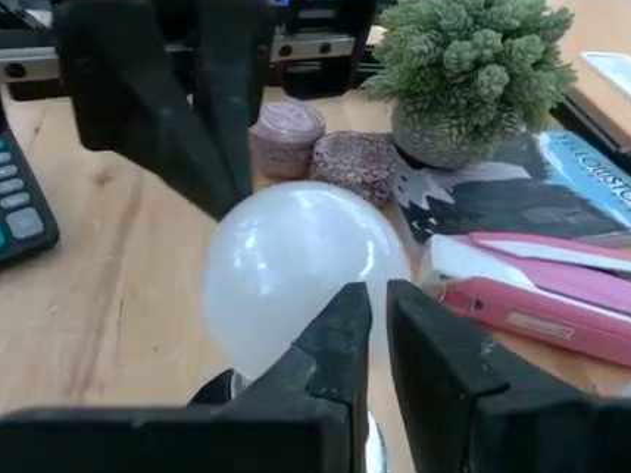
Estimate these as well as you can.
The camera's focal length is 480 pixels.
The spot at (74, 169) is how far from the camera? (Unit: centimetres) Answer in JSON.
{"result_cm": 36.7}
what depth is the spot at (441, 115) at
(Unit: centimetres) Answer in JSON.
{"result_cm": 33.3}
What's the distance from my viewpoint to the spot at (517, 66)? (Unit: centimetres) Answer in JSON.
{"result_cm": 29.9}
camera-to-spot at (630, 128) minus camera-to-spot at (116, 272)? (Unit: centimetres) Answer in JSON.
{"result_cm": 21.5}
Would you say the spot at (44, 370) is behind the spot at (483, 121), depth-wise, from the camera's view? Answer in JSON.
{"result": false}
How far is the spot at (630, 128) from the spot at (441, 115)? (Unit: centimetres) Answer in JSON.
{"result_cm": 31.5}
